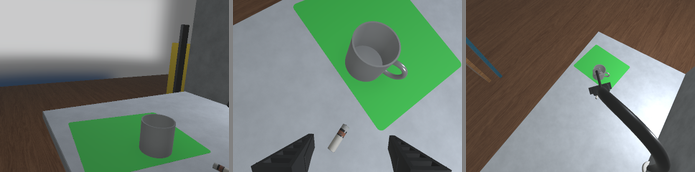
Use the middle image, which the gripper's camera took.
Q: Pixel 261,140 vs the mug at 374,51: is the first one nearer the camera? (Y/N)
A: Y
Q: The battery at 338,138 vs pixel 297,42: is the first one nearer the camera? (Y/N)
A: Y
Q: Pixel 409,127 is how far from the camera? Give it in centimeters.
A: 29.9cm.
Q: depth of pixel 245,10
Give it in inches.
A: 52.0in.
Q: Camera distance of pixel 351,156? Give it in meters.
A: Depth: 0.267m.
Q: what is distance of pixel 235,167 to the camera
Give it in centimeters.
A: 23.7cm.
